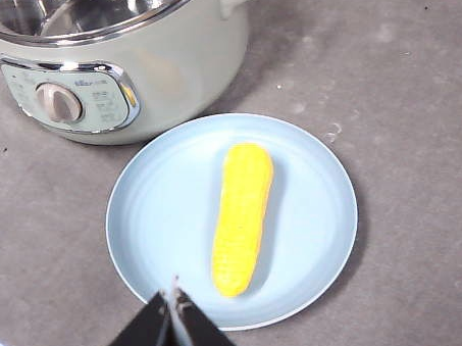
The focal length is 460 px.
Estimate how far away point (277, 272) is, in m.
0.35
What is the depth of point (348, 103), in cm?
43.0
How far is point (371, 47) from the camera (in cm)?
46.0
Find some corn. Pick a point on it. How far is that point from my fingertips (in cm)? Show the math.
Where the fingertips would meet: pixel (170, 301), depth ≈ 13.4 cm
Corn: pixel (241, 217), depth ≈ 34.8 cm
Ahead = object depth - fingertip depth = 34.8 - 13.4 = 21.4 cm
Right of the fingertips ≈ 5.3 cm
Down from the fingertips ≈ -2.2 cm
Straight-line distance = √(ahead² + right² + down²) = √(21.4² + 5.3² + (-2.2)²) = 22.2 cm
